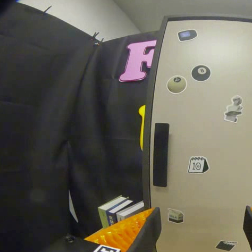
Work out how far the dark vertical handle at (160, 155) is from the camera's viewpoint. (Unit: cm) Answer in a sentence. The dark vertical handle at (160, 155) is at a depth of 35.0 centimeters.
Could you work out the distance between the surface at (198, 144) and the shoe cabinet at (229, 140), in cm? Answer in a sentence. The actual distance between the surface at (198, 144) and the shoe cabinet at (229, 140) is close to 6.7 centimeters.
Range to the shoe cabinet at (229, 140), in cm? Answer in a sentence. Along the camera's viewing axis, the shoe cabinet at (229, 140) is 29.9 centimeters out.
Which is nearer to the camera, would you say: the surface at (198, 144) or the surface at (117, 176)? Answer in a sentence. Comparing the surface at (198, 144) and the surface at (117, 176), the smaller distance from the camera belongs to the surface at (198, 144).
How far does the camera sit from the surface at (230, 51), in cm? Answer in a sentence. The range from the camera to the surface at (230, 51) is 31.5 centimeters.
